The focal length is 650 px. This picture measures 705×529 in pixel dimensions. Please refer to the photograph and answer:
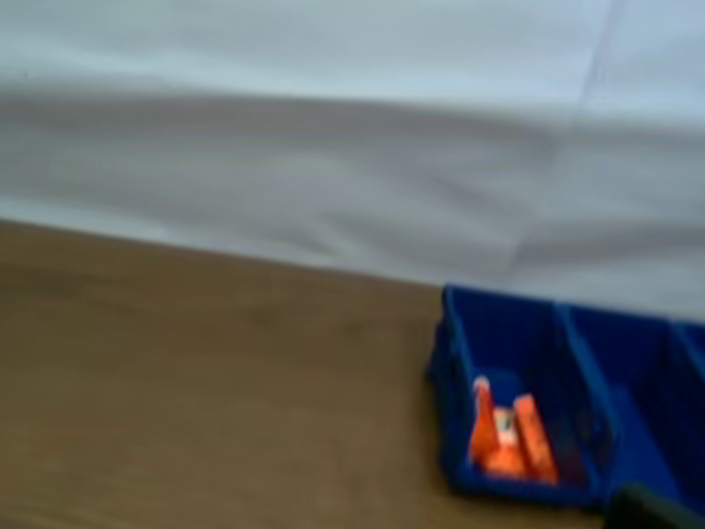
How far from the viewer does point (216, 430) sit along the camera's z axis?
0.481 meters

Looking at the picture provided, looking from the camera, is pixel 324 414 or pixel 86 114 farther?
pixel 86 114

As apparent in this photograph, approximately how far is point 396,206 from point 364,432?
0.799 ft

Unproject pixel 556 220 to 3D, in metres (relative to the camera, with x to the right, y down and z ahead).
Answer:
(0.199, -0.043, 0.667)

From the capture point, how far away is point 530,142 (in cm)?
62.2

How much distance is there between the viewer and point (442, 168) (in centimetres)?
63.6

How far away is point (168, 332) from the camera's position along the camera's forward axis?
1.857 feet

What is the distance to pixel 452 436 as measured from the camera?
1.576 ft

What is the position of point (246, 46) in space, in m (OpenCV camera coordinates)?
(-0.096, -0.196, 0.581)

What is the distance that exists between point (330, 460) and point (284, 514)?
2.40 inches

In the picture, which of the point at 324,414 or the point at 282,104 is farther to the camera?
the point at 282,104

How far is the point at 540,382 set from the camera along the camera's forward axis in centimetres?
55.6

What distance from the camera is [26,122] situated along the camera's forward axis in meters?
0.616

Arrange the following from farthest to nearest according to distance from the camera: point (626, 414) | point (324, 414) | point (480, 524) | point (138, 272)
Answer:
point (138, 272), point (626, 414), point (324, 414), point (480, 524)

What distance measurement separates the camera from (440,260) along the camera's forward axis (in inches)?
27.25

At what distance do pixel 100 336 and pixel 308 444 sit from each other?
0.207 m

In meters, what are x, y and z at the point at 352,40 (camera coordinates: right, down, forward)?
(-0.001, -0.197, 0.580)

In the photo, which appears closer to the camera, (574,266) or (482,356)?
(482,356)

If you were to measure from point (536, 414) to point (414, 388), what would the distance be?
0.341ft

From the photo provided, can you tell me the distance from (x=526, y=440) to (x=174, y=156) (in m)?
0.411

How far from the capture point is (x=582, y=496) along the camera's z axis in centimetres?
45.9

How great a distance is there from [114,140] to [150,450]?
1.065 ft

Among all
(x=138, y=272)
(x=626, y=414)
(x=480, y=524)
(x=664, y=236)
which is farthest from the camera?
(x=664, y=236)
